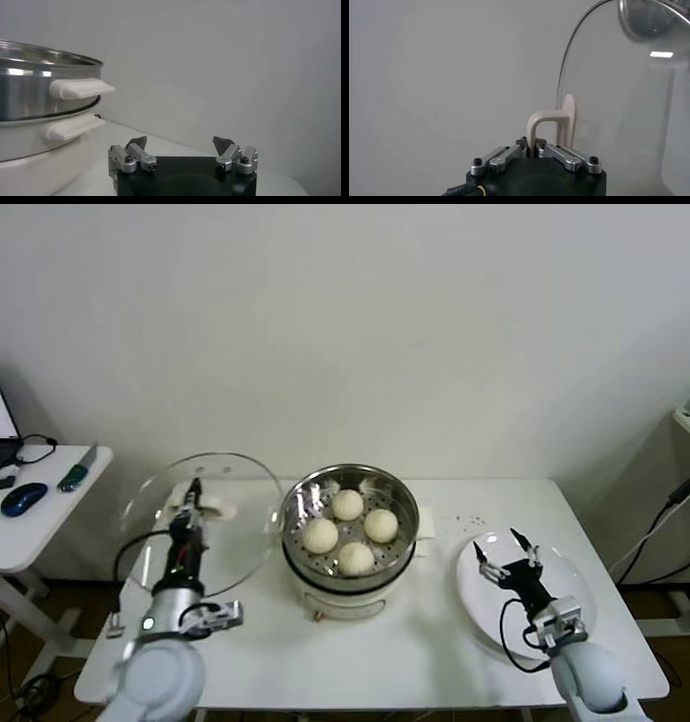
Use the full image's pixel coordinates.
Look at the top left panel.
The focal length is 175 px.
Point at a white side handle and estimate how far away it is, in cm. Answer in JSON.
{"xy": [80, 87], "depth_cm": 23.7}
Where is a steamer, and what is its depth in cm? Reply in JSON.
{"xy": [37, 96], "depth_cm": 21.6}
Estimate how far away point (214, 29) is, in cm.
49.2
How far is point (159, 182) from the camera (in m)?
0.13
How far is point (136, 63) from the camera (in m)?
0.57
